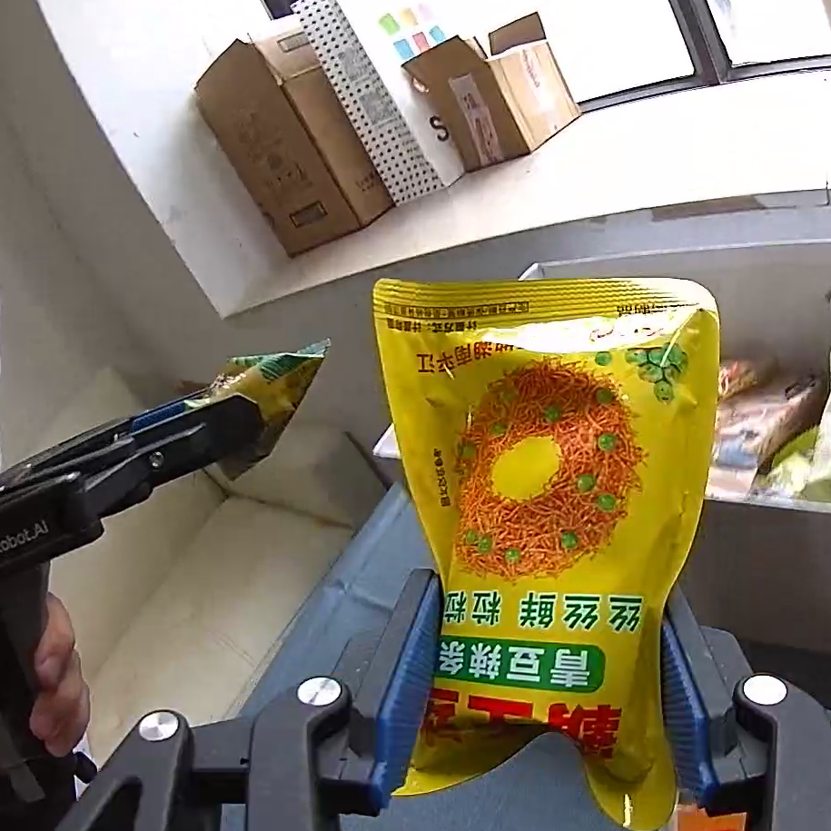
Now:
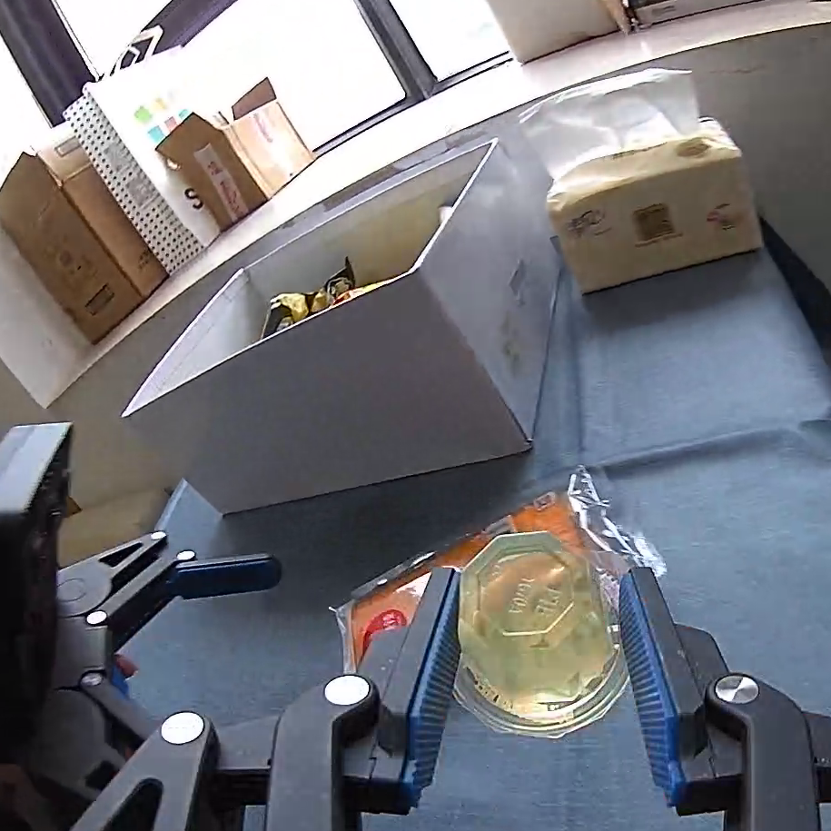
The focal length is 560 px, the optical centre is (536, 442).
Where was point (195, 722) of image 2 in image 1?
on the gripper
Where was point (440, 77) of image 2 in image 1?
[737, 63]
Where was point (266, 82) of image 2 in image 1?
[535, 17]
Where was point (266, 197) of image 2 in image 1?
[528, 148]
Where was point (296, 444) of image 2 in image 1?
hidden
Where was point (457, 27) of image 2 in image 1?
[763, 14]
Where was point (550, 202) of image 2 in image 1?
out of view
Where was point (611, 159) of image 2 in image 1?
out of view
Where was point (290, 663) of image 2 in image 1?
[568, 826]
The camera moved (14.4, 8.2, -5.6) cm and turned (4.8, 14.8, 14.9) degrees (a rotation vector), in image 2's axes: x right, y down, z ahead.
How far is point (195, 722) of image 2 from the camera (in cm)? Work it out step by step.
In image 1: it moves with the camera, so can't triangulate
Estimated depth ~ 6.3 cm
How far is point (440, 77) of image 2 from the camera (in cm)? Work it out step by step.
In image 1: (737, 63)
Lens distortion: too large to triangulate
Estimated depth ~ 86.3 cm
